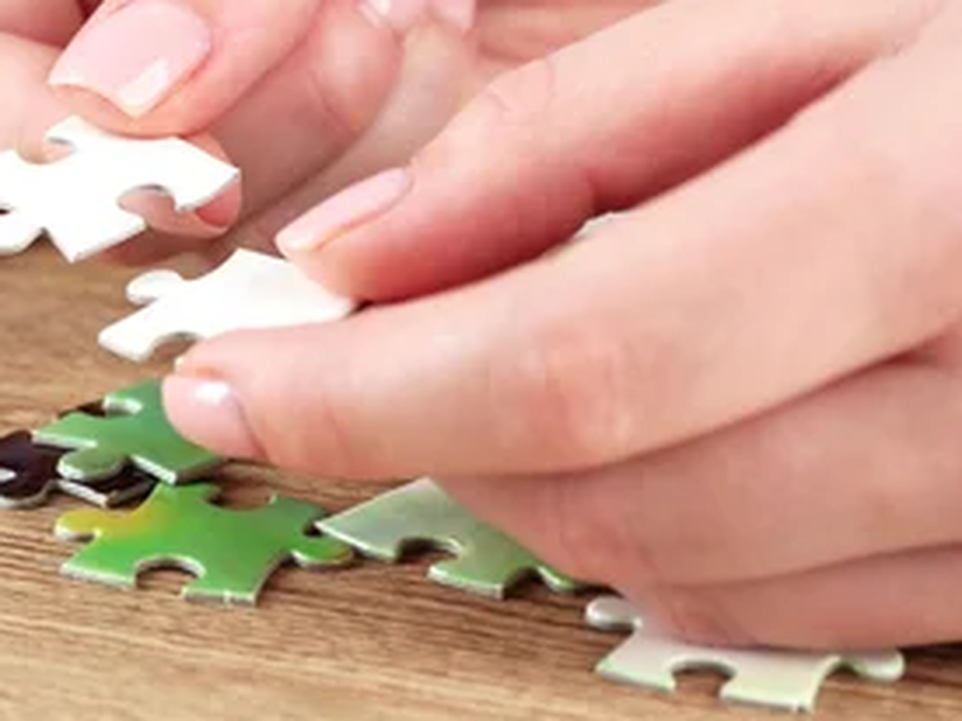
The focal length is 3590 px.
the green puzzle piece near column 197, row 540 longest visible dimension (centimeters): 2.5
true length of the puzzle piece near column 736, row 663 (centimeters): 2.4
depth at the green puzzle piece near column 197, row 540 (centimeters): 29.7
